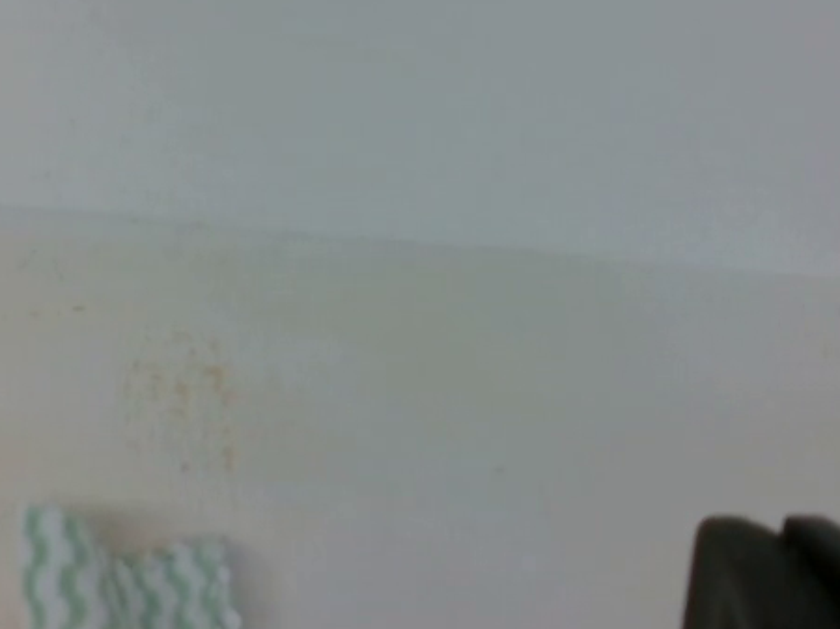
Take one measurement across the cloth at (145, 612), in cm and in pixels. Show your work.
Real size ≈ 8.0 cm
Edges: (28, 612), (241, 612)
Size in the image = 241 − 28 = 213 px
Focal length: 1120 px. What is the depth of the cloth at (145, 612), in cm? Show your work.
Distance from the camera = focal length × real size / size in the image = 1120 × 8.0 / 213 = 42.1 cm
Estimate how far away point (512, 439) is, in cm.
53.8
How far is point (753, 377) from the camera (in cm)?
57.7
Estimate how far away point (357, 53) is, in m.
0.583
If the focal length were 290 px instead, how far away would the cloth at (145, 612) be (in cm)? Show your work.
Distance from the camera = focal length × real size / size in the image = 290 × 8.0 / 213 = 10.9 cm
